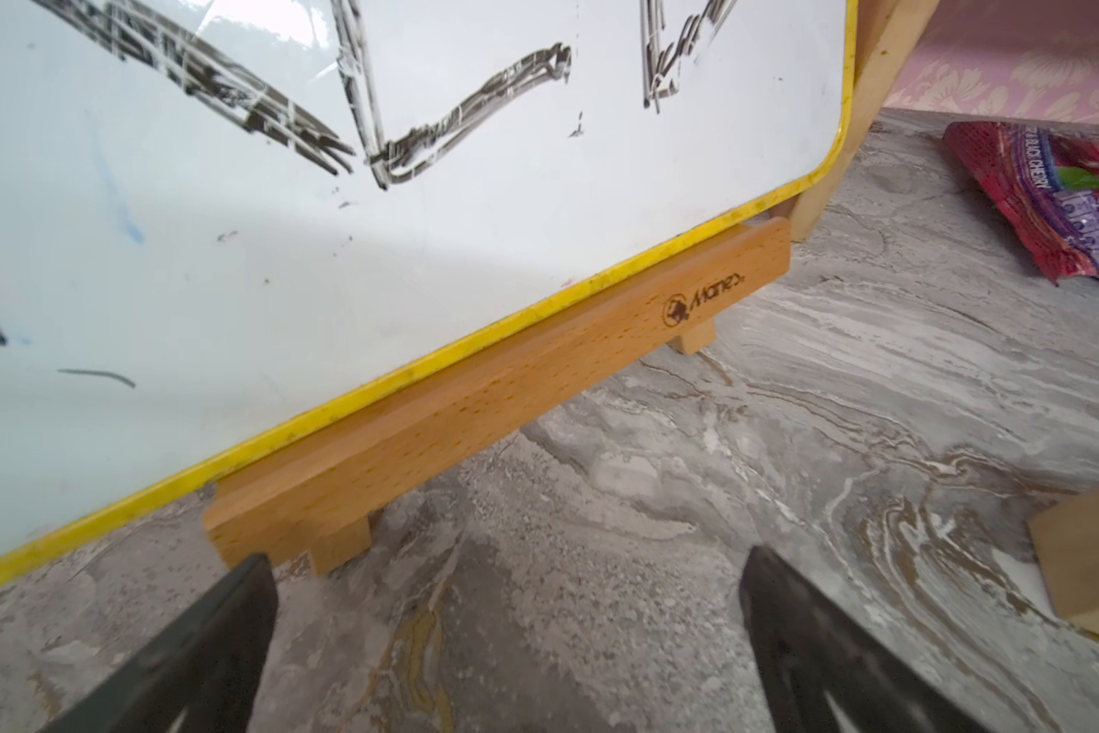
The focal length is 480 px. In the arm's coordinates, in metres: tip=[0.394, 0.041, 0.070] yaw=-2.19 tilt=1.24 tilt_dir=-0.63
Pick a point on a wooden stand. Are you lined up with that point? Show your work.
Wooden stand: pixel (500, 385)
Spot straight below the gripper: (506, 642)
Gap right in the image ≈ -0.003 m
Gap up in the image ≈ 0.042 m
Image right, in the arm's axes = (cos(yaw), sin(yaw)) = (cos(-2.19), sin(-2.19)) = (-0.580, -0.814)
Image up, in the arm's axes = (-sin(yaw), cos(yaw)) = (0.814, -0.580)
Move = gap right × image right + gap up × image up = -0.003 × (-0.580, -0.814) + 0.042 × (0.814, -0.580) = (0.036, -0.022) m
Goal = tip + move = (0.394, 0.041) + (0.036, -0.022) = (0.430, 0.019) m
Distance to move = √(0.036² + (-0.022)²) = 0.042 m
Lined up (within 0.02 m)? 0.042 ≥ 0.02, so no
